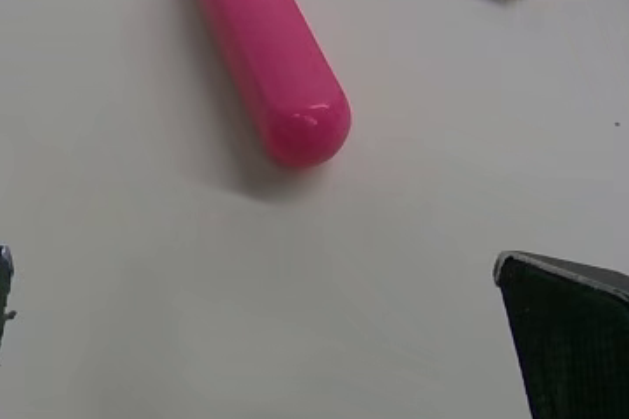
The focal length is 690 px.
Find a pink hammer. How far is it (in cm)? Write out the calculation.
Position in the image: (293, 95)
Edge pixels: (217, 40), (295, 3)
Size in pixels = sqrt((295 - 217)**2 + (40 - 3)**2) = 86 px
Actual size ~ 2.0 cm
Distance = focal length * actual size / size in pixels = 690 * 2.0 / 86 = 16.0 cm
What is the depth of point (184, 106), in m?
0.175
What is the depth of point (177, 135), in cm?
17.2
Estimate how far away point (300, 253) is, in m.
0.155
